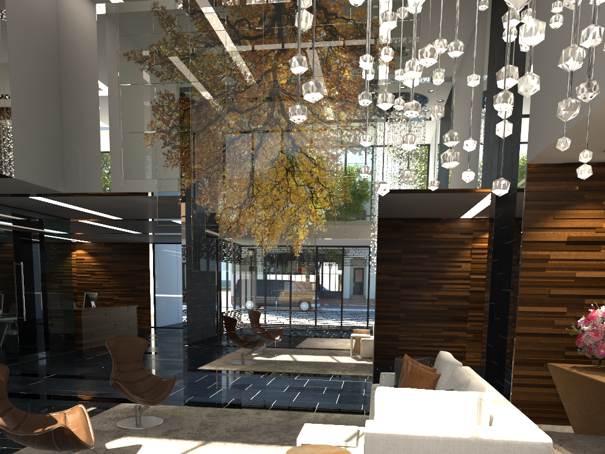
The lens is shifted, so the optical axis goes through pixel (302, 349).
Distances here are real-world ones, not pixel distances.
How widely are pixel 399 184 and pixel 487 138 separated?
124 centimetres

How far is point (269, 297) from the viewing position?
7.31 meters

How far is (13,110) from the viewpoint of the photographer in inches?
254

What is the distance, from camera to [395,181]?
6.87 metres

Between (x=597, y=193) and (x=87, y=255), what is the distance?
15540 mm

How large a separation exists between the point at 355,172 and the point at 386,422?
390 cm

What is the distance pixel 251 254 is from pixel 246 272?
989mm

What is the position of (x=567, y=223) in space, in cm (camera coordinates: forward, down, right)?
(535, -132, 278)

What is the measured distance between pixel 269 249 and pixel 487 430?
4.04 meters

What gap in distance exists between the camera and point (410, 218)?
31.8 feet

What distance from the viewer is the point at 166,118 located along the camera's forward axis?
6.28 metres

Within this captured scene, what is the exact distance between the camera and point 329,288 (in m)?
7.17

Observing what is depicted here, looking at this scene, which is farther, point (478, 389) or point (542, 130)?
point (542, 130)

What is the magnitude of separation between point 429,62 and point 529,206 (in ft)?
16.7

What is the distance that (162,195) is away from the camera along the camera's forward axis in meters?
6.40

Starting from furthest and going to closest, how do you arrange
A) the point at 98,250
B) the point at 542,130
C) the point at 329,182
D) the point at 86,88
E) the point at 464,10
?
the point at 98,250 > the point at 86,88 > the point at 464,10 > the point at 329,182 > the point at 542,130

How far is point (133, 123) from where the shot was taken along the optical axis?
20.8 feet

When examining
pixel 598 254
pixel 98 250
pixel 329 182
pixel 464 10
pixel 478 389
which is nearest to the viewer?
pixel 478 389

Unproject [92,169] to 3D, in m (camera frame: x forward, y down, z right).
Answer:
(7.45, -2.62, -3.07)

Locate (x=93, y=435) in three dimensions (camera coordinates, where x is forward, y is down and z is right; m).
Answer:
(3.93, 0.66, -1.62)

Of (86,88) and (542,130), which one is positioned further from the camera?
(86,88)

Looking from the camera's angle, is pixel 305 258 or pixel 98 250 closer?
pixel 305 258

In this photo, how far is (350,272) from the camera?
7099 mm
